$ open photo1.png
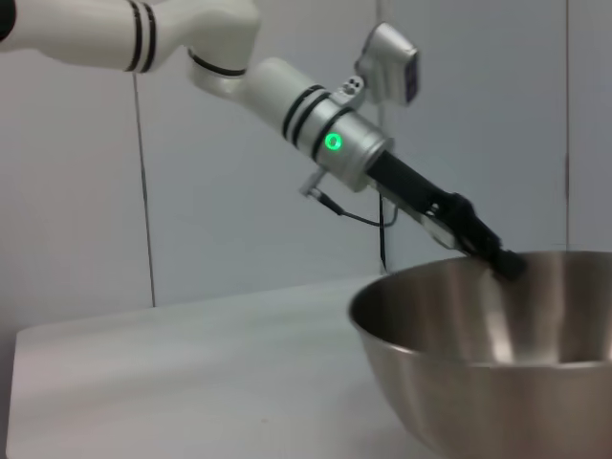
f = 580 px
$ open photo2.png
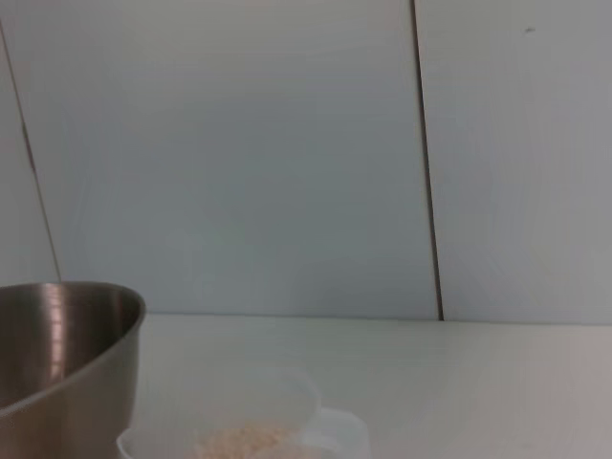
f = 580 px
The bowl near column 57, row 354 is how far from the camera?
35.5cm

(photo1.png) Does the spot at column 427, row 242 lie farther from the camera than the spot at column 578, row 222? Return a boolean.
true

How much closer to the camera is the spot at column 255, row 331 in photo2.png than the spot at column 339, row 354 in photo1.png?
13.7cm

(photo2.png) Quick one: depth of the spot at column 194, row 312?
56.1cm

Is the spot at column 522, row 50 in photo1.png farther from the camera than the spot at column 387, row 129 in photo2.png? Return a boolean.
true

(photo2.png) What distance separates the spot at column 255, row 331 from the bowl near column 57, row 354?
18.0cm

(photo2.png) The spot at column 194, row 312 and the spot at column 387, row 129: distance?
26.3cm

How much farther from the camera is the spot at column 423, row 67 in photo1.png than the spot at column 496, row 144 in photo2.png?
48.8cm

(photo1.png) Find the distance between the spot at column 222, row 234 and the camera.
91.6cm

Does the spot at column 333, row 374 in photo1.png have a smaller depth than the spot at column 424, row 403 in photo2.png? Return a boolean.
false

